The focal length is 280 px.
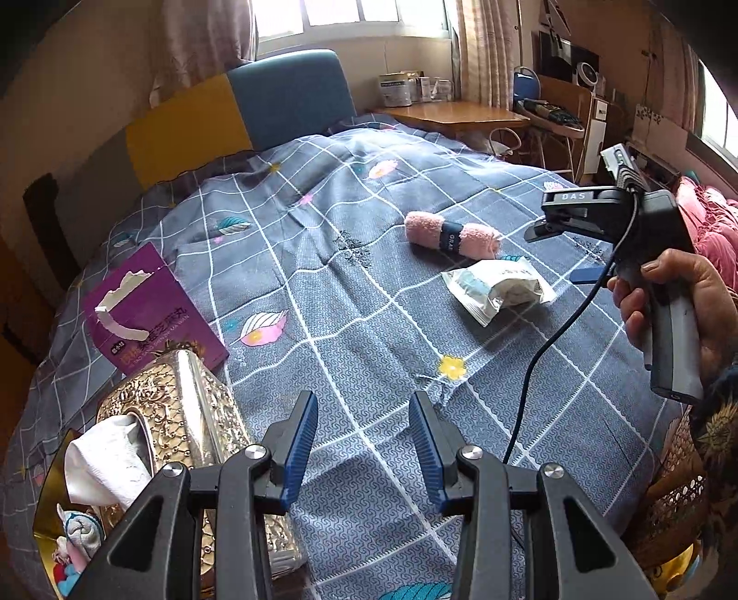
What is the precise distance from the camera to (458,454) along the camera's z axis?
0.076 m

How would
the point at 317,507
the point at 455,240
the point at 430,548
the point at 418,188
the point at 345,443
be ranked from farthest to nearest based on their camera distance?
1. the point at 418,188
2. the point at 455,240
3. the point at 345,443
4. the point at 317,507
5. the point at 430,548

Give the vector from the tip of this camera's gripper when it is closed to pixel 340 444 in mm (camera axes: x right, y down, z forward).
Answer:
(-19, 68, 92)

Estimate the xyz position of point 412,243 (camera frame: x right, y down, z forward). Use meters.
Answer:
(0.069, -0.108, 0.377)

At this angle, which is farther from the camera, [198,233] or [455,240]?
[198,233]

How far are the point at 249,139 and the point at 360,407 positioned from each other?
865 mm

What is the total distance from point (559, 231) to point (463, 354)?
153 millimetres

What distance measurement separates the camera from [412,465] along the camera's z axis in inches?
8.06

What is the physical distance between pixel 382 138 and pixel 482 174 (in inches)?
9.95

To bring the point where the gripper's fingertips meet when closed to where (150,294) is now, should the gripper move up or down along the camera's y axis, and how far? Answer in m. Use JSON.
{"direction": "up", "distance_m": 0.059}

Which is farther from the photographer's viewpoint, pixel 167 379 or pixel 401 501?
pixel 401 501

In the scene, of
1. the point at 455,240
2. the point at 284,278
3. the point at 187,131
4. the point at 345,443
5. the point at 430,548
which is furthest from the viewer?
the point at 187,131

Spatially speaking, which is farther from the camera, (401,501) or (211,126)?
(211,126)

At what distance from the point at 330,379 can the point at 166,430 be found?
15.8 centimetres

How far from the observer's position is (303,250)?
0.391 meters

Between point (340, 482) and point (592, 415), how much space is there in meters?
0.239

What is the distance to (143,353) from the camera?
205mm

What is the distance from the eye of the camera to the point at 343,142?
0.563 metres

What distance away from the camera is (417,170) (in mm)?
475

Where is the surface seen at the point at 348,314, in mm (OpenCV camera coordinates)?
(-16, -9, 313)

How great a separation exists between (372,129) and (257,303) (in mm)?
626

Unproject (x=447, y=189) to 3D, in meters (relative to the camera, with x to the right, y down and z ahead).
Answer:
(0.150, -0.233, 0.446)

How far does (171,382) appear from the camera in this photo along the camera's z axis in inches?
6.25

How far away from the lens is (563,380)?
223 millimetres

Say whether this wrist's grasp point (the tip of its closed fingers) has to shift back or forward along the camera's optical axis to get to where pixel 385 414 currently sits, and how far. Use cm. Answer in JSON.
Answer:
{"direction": "forward", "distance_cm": 10.5}

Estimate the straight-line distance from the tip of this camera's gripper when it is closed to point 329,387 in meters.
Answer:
0.135

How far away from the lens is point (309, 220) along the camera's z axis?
445 mm
